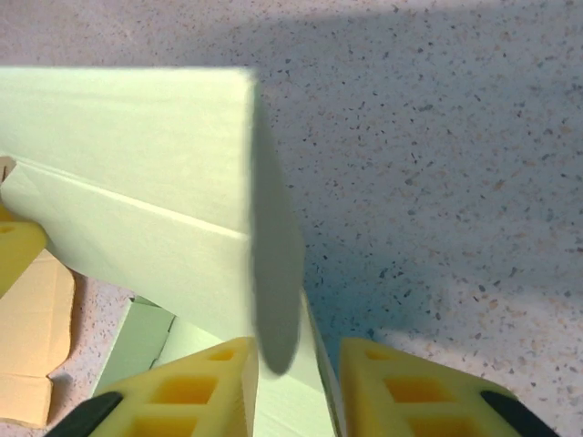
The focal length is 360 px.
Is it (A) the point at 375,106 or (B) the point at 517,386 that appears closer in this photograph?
(B) the point at 517,386

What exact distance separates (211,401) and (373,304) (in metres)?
0.143

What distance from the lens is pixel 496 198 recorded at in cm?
17.5

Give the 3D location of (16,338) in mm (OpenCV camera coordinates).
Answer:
(-252, 106, 322)

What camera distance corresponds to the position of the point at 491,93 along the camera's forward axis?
18.7 cm

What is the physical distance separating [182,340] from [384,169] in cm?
17.0

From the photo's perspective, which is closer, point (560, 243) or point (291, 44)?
point (560, 243)

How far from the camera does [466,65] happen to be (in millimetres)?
196

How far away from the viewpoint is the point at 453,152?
18.9 centimetres

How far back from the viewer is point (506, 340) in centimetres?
16.0

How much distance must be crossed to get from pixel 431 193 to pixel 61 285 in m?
0.311

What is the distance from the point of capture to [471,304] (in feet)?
0.557

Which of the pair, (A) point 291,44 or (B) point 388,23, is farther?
(A) point 291,44

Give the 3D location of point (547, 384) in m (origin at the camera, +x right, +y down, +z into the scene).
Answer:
(0.109, 0.069, 0.150)

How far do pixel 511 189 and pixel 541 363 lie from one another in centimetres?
8.0

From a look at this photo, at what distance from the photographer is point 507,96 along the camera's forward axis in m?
0.183

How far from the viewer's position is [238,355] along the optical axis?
79 mm

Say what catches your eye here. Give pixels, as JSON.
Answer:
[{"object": "box", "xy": [137, 164]}]
